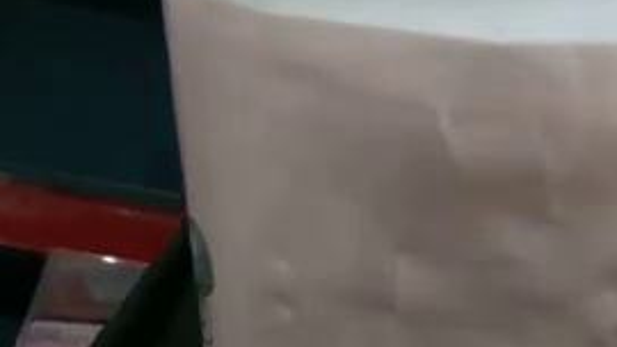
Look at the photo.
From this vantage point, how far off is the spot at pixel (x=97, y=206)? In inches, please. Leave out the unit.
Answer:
16.1
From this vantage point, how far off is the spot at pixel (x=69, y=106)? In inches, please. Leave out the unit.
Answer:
17.3
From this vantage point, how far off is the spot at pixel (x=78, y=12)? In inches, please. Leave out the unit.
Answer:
19.1
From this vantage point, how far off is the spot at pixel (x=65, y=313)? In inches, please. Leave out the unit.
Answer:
29.3
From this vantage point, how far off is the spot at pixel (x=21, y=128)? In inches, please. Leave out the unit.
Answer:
17.0
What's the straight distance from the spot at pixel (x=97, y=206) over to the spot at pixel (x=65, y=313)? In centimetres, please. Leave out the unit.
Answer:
37.2
